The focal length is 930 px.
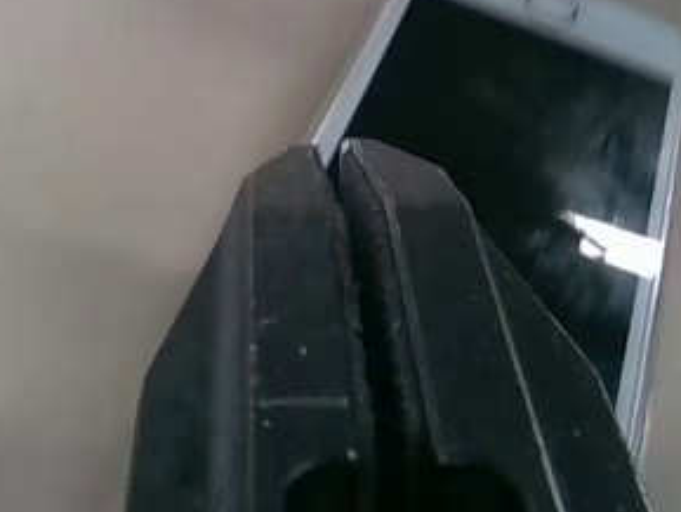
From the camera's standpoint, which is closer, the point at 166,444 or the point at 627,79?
the point at 166,444

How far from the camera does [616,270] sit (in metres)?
0.16

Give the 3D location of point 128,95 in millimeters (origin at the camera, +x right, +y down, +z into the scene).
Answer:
(-39, -29, 165)

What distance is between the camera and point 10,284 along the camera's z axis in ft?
0.44

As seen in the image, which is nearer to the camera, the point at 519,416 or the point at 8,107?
the point at 519,416

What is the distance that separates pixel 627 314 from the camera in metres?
0.15

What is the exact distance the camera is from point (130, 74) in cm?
16.9

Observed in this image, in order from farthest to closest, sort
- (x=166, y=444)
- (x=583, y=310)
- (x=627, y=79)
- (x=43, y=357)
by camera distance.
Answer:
1. (x=627, y=79)
2. (x=583, y=310)
3. (x=43, y=357)
4. (x=166, y=444)

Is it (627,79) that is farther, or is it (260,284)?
(627,79)

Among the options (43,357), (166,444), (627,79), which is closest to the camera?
(166,444)

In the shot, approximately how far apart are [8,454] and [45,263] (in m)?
0.03

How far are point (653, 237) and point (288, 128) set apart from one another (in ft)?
0.21

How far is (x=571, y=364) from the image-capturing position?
0.216ft

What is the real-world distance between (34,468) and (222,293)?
0.207 ft

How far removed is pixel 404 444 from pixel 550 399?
0.01m

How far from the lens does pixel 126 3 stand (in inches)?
7.10

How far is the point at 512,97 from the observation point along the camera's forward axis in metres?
0.17

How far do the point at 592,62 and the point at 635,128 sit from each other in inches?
0.67

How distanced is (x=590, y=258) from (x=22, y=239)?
0.09 meters

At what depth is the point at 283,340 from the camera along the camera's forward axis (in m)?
0.07

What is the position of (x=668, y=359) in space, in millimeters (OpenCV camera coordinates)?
(51, 16, 153)

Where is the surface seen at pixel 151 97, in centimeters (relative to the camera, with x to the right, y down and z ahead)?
(-3.4, -2.9, 16.6)

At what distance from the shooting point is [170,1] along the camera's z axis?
18.4cm
